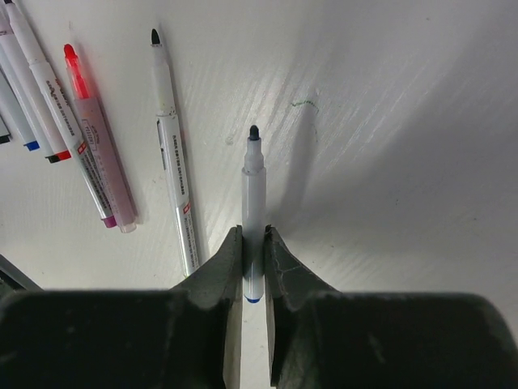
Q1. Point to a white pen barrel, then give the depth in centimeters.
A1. <253, 186>, 12.0 centimetres

